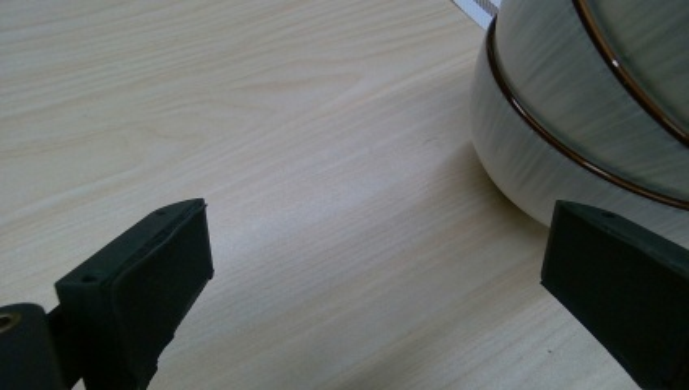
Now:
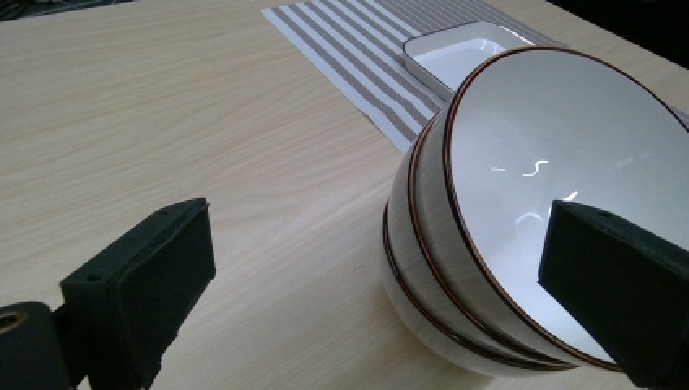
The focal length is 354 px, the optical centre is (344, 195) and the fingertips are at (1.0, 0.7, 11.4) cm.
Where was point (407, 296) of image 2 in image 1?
[525, 124]
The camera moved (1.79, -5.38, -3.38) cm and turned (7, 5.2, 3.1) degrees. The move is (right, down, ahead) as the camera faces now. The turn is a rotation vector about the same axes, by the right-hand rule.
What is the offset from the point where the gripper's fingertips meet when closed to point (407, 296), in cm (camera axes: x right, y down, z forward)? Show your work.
Match in image 1: (525, 124)
Lens distortion: small
Without the rotation = (525, 124) rotated by (-7, -5.2, -3.1) degrees = (481, 162)
Disparity in y = 162 - 296 = -134 px
Pixels from centre = 162 - 195 = -33 px
Depth = (focal length * move down - pixels from centre * move ahead) / disparity = (354 * (-5.38) - (-33) * (-3.38)) / (-134) = (-1904.52 - 111.54) / (-134) = -2016.06 / (-134) = 15.0 cm
Right of the camera = (x - centre x) * depth / focal length = (407 - 344) * 15.0 / 354 = 2.7 cm
Down from the camera = (y - centre y) * depth / focal length = (296 - 195) * 15.0 / 354 = 4.3 cm
From the fingertips = (right, down, depth) - fingertips = (2.7, 4.3, 15.0) - (1.0, 0.7, 11.4) = (1.7, 3.6, 3.6) cm
Between the fingers? no
